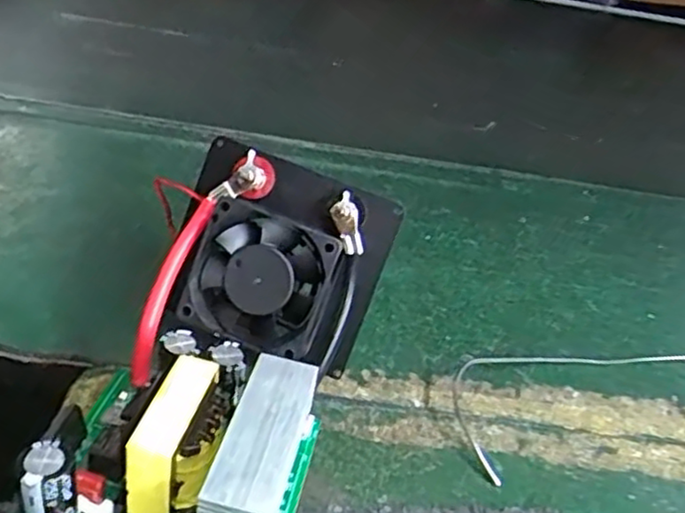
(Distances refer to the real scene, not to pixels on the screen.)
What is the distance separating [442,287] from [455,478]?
0.141m

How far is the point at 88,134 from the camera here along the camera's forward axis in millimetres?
521

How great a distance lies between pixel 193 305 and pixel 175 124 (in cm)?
28.3

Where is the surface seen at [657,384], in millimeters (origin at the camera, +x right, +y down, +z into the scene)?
(170, 69, 371)

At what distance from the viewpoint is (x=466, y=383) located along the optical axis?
1.146 ft

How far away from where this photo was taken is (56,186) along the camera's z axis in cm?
46.1

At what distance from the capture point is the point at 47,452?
8.78 inches

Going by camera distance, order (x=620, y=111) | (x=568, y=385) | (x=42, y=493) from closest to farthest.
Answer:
1. (x=42, y=493)
2. (x=568, y=385)
3. (x=620, y=111)

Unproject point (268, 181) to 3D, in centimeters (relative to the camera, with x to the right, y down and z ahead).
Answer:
(-3.5, -3.5, 32.3)

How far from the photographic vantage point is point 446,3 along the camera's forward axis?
133.4 cm

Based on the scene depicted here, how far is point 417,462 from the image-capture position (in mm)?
304

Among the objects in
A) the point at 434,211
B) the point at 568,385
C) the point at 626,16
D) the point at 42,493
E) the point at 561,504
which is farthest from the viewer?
the point at 626,16

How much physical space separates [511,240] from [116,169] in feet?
0.931

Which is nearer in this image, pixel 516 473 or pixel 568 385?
pixel 516 473

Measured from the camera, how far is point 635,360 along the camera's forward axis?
38.3 centimetres

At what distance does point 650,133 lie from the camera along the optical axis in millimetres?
730

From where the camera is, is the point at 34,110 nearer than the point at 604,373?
No

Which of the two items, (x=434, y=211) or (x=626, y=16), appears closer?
(x=434, y=211)

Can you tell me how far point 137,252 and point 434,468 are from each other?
8.29 inches

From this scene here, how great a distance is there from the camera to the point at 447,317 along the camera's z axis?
1.297ft

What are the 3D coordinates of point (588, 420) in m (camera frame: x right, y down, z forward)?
(0.122, 0.082, 0.340)

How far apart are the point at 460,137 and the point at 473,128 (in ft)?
0.059

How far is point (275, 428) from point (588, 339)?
0.743ft
